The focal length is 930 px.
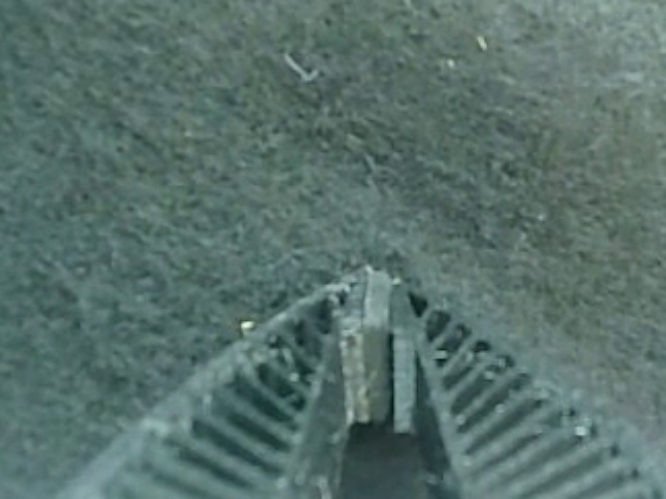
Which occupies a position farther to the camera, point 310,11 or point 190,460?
point 310,11

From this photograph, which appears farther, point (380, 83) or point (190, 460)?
point (380, 83)

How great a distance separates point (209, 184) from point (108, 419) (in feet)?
0.12

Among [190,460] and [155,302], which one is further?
[155,302]

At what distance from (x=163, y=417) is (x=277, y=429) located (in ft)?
0.04

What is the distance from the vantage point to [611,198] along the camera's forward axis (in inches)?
5.36

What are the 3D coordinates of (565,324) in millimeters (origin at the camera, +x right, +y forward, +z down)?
(35, 140, 11)

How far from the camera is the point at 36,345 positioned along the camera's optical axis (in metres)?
0.14

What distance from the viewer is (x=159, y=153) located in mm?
138

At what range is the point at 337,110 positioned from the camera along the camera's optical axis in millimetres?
137

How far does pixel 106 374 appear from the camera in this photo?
0.14 metres

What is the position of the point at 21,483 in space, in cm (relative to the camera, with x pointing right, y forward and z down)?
(-4.3, 14.2, 3.2)

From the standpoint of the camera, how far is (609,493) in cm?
9.0

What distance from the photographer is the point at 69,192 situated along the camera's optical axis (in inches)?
5.47

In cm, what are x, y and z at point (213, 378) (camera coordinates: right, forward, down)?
(-1.3, 10.6, 1.4)

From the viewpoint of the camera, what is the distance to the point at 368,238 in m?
0.14

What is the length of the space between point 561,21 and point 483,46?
0.040 feet

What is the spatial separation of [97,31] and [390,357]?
0.204ft

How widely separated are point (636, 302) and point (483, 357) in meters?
0.04

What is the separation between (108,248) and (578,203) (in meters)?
0.07

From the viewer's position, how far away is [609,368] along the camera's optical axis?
5.50 inches
